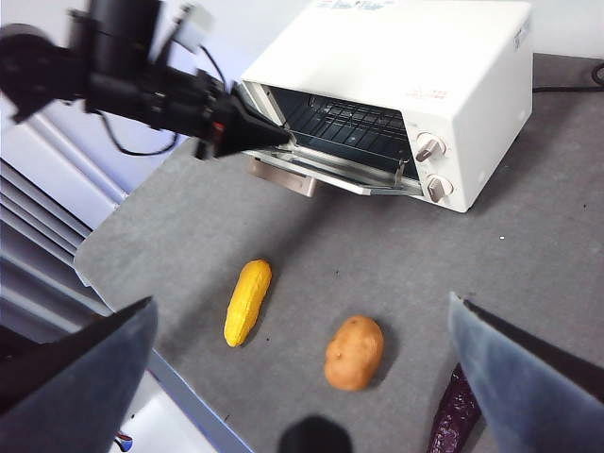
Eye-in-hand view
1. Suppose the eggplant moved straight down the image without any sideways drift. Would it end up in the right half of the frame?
yes
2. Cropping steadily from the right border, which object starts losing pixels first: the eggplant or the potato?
the eggplant
